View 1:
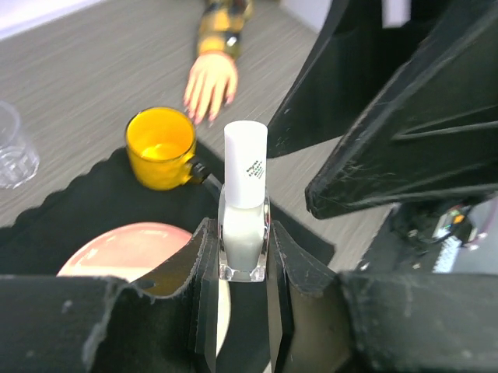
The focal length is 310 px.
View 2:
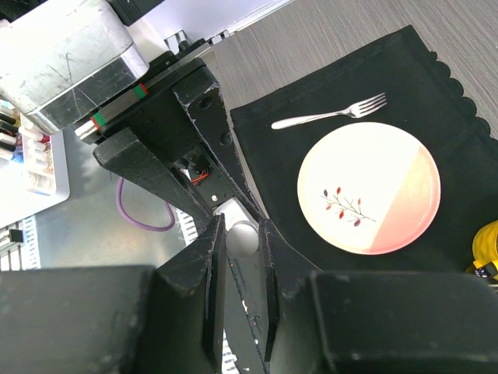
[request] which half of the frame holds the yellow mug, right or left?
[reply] right
